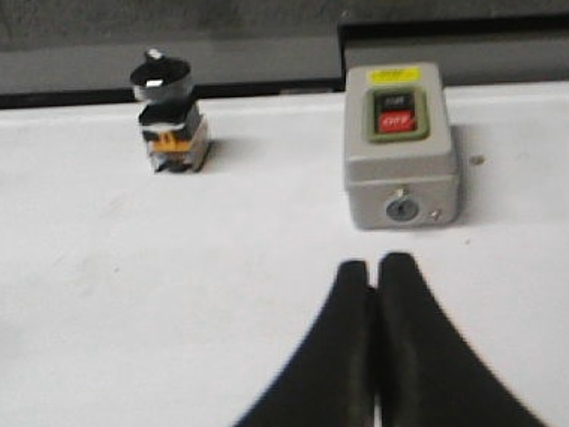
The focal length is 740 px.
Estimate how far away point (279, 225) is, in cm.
41.4
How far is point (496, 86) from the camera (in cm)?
53.3
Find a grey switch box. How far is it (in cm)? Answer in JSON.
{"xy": [402, 180], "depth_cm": 38.6}
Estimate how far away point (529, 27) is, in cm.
53.6
